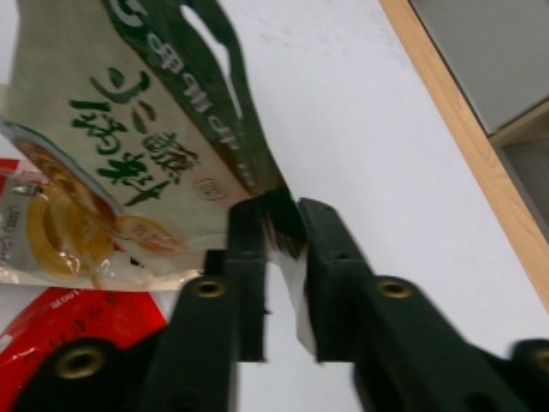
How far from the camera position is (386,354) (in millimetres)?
60

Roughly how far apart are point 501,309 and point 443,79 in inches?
11.45

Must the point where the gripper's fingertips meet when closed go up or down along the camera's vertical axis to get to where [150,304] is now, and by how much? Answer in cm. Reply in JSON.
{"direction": "down", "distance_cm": 5.2}

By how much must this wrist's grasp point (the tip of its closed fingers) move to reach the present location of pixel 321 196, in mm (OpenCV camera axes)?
(39, -16, 205)

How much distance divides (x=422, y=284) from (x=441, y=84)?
0.28 metres

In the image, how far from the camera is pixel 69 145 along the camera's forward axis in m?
0.11

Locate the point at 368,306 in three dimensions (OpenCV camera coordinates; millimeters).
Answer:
(17, 18, 68)

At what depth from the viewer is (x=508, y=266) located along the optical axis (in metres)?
0.37

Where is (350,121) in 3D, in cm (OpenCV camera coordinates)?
(7.3, -8.2, 36.7)

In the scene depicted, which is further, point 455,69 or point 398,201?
point 455,69

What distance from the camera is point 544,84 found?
4.053 ft

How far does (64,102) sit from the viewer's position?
0.10m

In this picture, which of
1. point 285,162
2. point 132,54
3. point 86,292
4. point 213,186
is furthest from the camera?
point 285,162

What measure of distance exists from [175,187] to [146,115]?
0.03m

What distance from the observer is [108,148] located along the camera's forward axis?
0.11 meters

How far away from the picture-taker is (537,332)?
348mm

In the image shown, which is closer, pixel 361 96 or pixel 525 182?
pixel 361 96

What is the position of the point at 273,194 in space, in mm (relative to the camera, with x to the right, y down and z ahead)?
(0, -3, 97)

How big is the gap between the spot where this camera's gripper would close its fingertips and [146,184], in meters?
0.05

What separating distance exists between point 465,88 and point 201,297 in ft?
5.32

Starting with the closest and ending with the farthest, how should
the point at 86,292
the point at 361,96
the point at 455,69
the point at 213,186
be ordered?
1. the point at 213,186
2. the point at 86,292
3. the point at 361,96
4. the point at 455,69

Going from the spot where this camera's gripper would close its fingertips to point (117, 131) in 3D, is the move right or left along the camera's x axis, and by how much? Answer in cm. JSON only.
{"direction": "left", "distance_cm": 4.5}

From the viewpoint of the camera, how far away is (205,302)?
0.215ft

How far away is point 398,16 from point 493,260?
12.70 inches

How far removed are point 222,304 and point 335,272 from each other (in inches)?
0.95

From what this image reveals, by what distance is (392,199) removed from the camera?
34.6 cm

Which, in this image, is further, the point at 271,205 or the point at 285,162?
the point at 285,162
